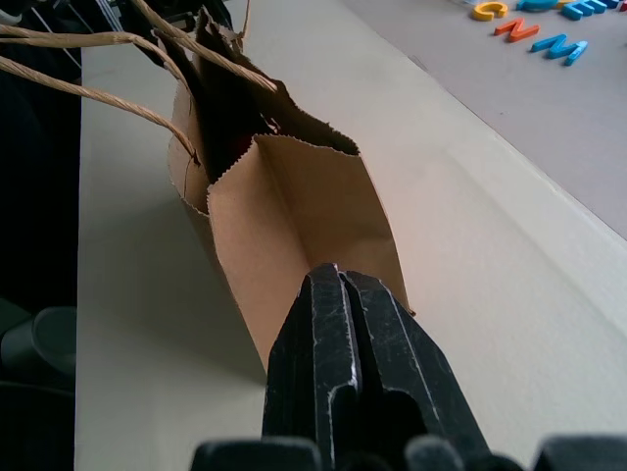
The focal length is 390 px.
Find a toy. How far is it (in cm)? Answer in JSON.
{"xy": [558, 49], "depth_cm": 38.8}
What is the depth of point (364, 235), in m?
0.183
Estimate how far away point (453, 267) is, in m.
0.238
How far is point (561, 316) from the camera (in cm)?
21.0
